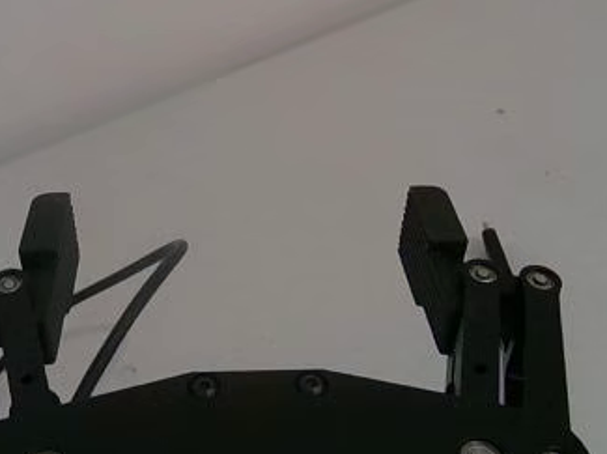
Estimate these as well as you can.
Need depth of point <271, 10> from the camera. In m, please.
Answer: Around 0.554 m.
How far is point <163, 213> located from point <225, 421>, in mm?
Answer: Around 345 mm.
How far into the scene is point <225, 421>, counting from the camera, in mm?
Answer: Around 110 mm.
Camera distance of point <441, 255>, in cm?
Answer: Around 16.1 cm.
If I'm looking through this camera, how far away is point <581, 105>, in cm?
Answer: Around 43.6 cm.
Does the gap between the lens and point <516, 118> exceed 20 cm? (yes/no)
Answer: Yes.
